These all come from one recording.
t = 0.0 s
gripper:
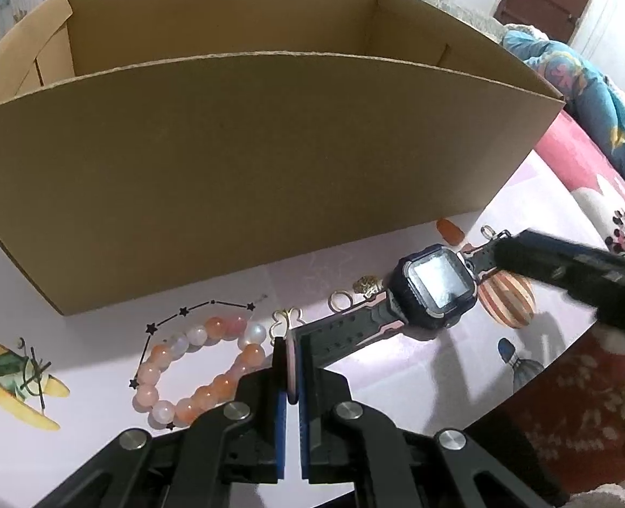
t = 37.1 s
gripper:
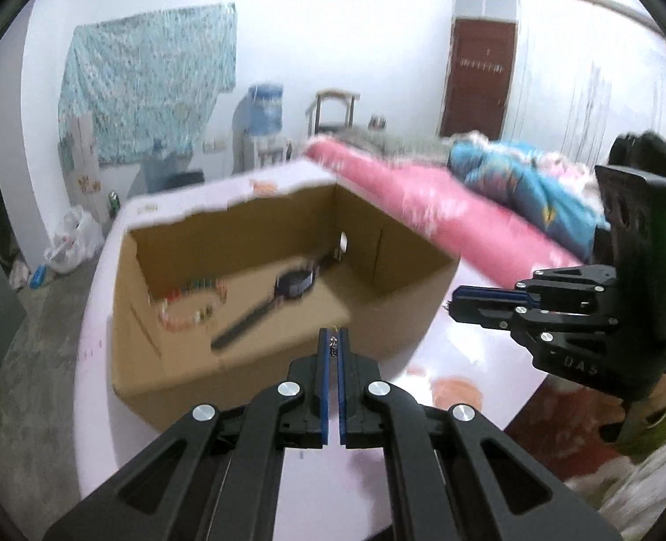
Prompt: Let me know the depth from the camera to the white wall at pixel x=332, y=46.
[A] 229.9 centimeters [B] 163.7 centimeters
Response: [B]

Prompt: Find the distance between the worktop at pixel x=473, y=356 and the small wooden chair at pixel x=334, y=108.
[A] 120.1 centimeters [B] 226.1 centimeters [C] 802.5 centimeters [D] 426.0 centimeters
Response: [B]

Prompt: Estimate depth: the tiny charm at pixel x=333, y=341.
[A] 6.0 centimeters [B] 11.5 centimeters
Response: [B]

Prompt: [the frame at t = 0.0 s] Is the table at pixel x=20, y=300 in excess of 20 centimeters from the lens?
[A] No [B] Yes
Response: [A]

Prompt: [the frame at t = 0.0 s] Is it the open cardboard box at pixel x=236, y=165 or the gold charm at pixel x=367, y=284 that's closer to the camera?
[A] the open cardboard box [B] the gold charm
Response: [A]

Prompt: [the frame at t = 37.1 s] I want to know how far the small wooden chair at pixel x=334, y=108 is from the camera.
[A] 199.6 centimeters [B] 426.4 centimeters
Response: [A]

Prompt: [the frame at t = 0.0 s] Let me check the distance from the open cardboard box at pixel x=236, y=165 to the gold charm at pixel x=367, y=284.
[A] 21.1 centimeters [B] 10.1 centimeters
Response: [B]

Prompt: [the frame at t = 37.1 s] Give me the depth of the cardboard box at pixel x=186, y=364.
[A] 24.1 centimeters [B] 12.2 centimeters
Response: [A]

